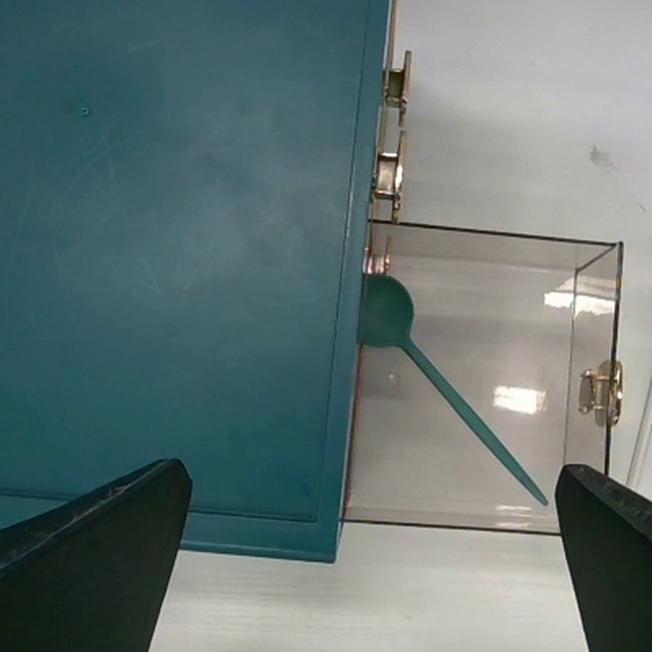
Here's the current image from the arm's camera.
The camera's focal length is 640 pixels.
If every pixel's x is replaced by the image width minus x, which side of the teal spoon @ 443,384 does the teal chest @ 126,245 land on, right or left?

Right.

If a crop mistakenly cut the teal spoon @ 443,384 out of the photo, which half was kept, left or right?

Left.

